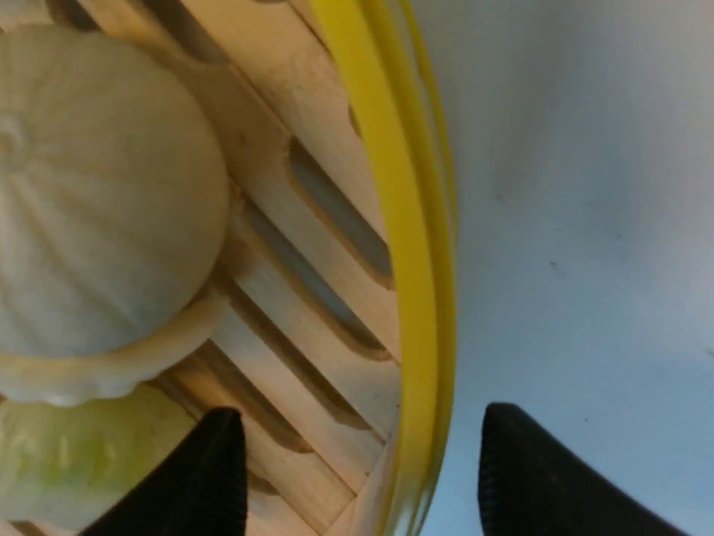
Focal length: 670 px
Going by depth from the camera, is the spot at [363, 365] the nearer one relative to the spot at [524, 482]?
no

Find the depth of the spot at [128, 429]. Tell me briefly.
It's about 13.1 centimetres away.

If I'm looking through this camera, how far away is the spot at [278, 84]? Tell me briefly.
The depth is 11.7 centimetres.

How far is the spot at [42, 145] from me, looking through this camera? Tell me briefly.
It's roughly 8.6 centimetres from the lens.

